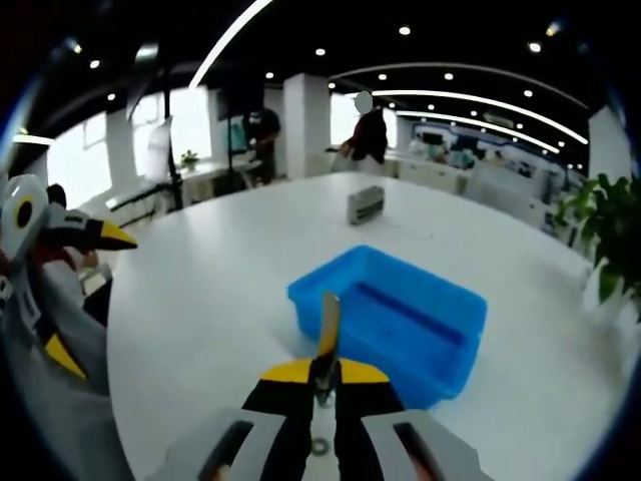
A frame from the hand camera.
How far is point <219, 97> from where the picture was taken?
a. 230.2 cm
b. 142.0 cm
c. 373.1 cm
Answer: b.
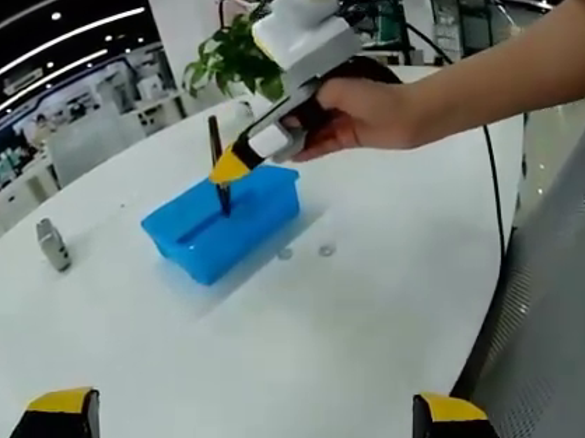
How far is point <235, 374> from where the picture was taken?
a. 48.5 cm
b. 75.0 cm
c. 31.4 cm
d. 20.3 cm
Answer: d.
